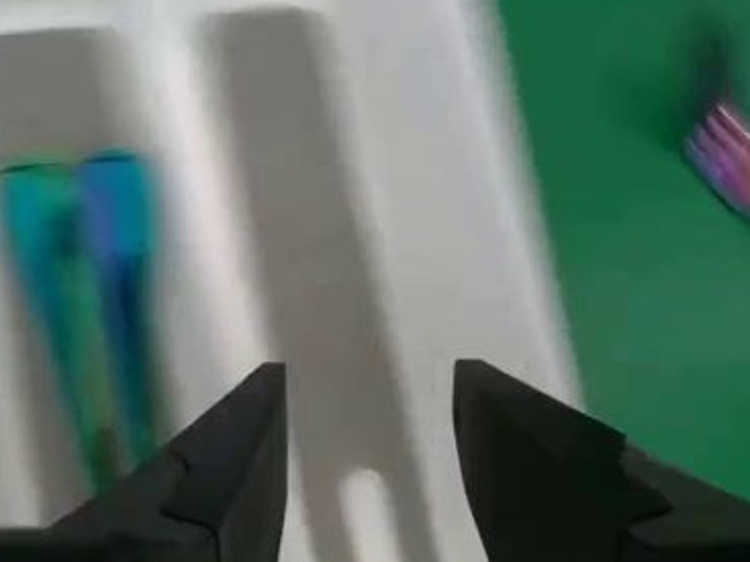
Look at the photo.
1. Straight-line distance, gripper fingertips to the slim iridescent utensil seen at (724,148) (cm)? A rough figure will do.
17
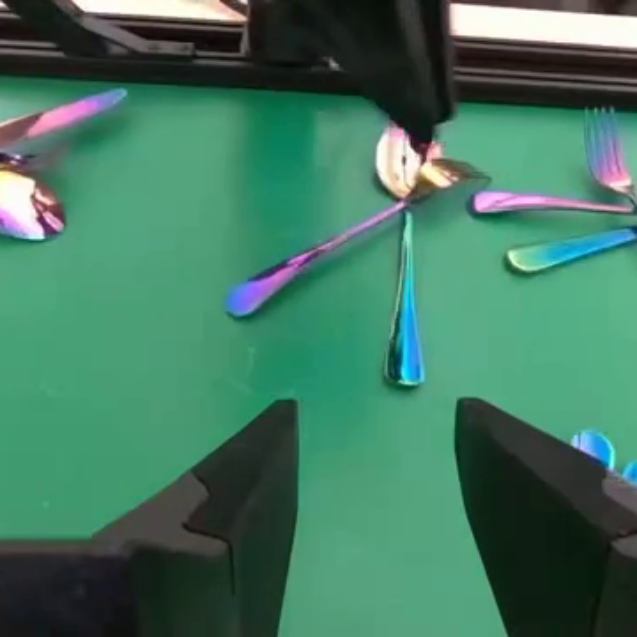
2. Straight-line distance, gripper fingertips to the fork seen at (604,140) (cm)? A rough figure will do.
39
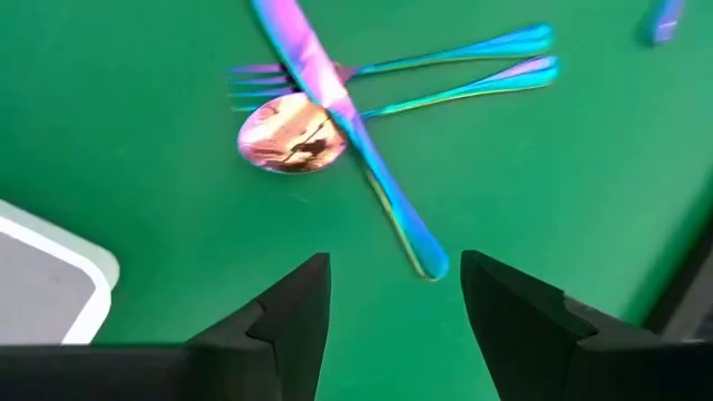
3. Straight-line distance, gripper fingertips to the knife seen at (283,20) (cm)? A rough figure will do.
14
